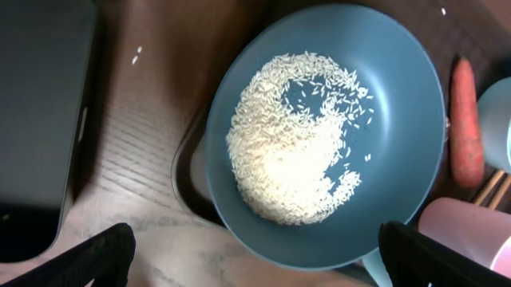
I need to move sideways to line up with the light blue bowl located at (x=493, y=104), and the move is 238 millimetres to the right.
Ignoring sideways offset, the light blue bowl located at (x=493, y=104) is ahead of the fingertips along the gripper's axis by 180 millimetres.
